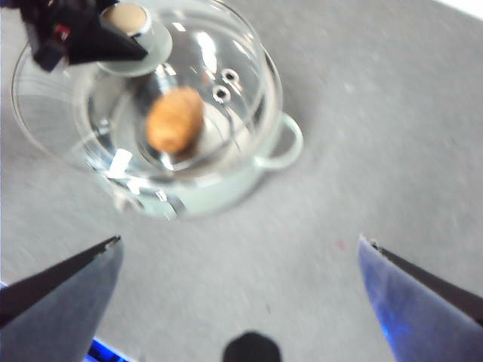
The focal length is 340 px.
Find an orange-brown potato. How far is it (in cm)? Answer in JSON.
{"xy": [174, 120], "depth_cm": 40.9}
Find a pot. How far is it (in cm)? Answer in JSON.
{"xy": [256, 170], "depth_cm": 41.2}
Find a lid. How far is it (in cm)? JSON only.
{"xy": [241, 53], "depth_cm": 42.9}
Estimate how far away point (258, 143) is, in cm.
37.3
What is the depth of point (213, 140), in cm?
48.0
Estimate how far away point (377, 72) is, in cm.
58.5
